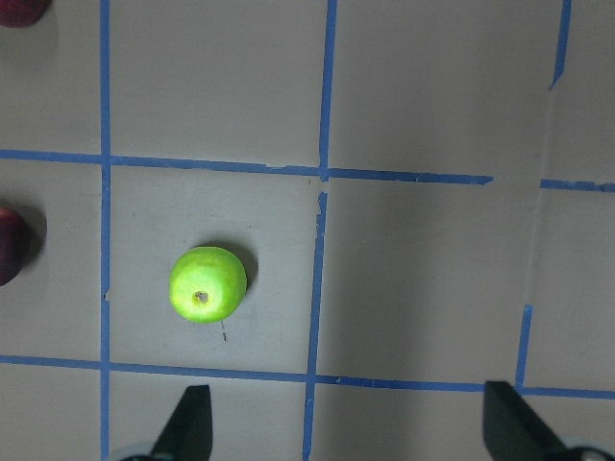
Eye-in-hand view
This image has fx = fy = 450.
(1) how far left or right do the fingers have to go to be in line with the green apple
Answer in a sentence.
Solution: That's 5 in to the left.
(2) how far forward along the tool axis is the green apple relative to the finger tips
Answer in a sentence.
Solution: The green apple is 11 in ahead.
